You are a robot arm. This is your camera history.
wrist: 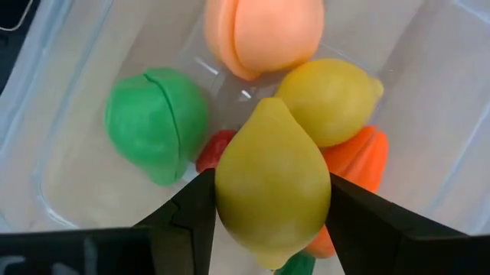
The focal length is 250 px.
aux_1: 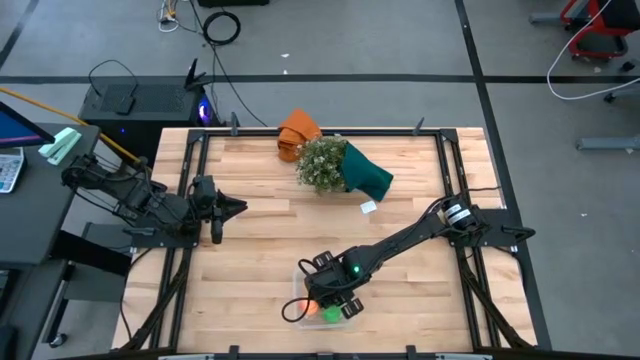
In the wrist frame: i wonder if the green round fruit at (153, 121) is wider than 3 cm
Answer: Yes
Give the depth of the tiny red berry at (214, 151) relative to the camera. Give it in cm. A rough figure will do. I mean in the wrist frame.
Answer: I'd say 12 cm.
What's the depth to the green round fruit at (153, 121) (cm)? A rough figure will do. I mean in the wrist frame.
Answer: Roughly 10 cm.
